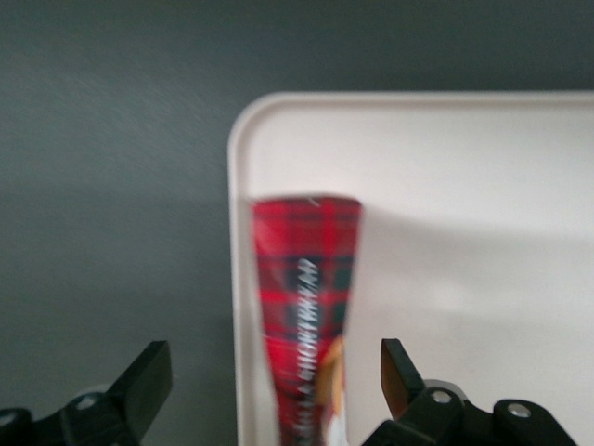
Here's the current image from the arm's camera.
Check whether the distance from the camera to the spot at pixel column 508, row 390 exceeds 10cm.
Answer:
yes
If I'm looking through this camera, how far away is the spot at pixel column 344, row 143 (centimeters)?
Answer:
22.1
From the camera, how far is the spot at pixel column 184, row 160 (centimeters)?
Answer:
22.6
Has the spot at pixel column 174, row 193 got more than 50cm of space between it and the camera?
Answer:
no
